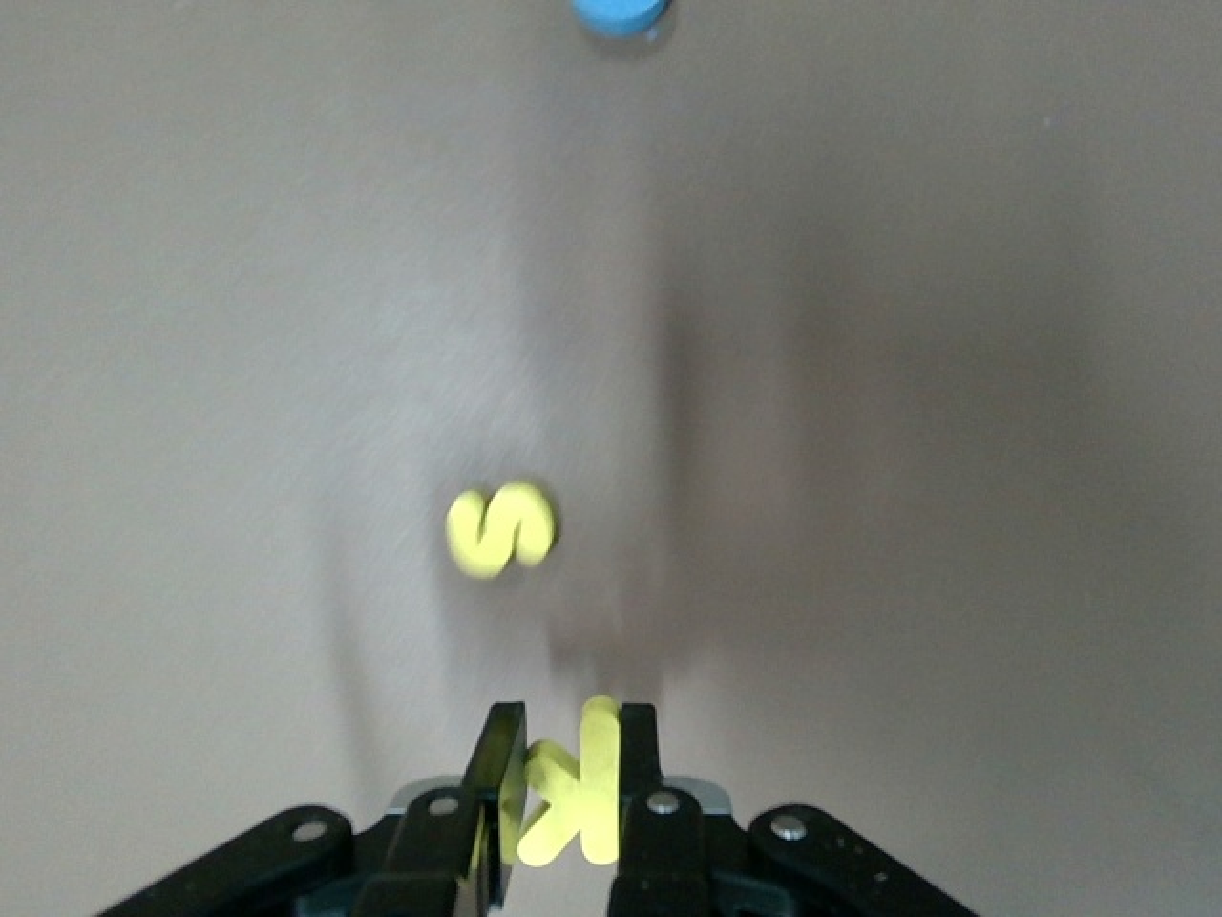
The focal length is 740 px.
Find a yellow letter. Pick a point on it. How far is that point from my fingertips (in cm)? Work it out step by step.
Where the fingertips would meet: at (570, 746), depth ≈ 16.4 cm
Yellow letter: at (516, 524), depth ≈ 18.0 cm
Ahead = object depth - fingertip depth = 18.0 - 16.4 = 1.6 cm
Right of the fingertips ≈ -1.4 cm
Down from the fingertips ≈ -4.8 cm
Total distance = sqrt(ahead^2 + right^2 + down^2) = sqrt(1.6^2 + (-1.4)^2 + (-4.8)^2) = 5.2 cm
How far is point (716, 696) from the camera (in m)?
0.192
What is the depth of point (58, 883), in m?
0.202
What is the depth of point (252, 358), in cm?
18.2
